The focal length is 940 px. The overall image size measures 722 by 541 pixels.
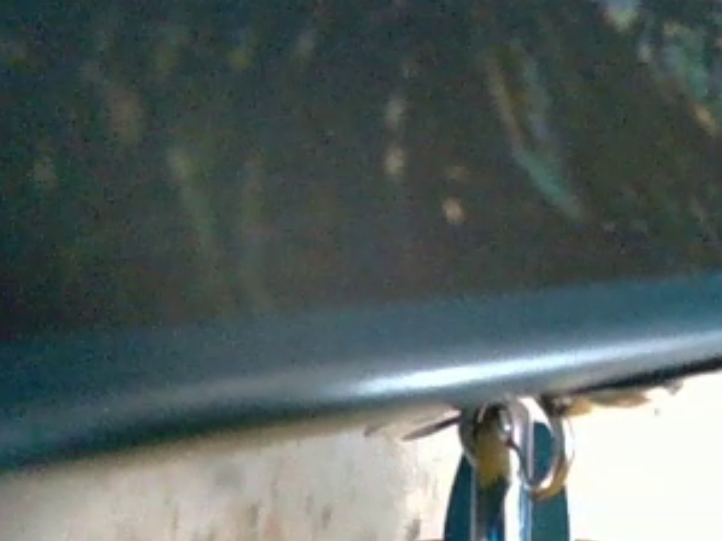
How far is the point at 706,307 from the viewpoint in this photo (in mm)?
50

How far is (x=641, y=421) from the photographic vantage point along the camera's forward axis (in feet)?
0.447

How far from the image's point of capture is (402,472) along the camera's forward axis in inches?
4.51

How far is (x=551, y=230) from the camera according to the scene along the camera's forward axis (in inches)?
1.88

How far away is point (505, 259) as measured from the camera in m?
0.046

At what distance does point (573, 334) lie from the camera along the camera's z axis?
47 mm

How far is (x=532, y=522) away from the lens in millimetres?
77

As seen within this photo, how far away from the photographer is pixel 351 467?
112 mm
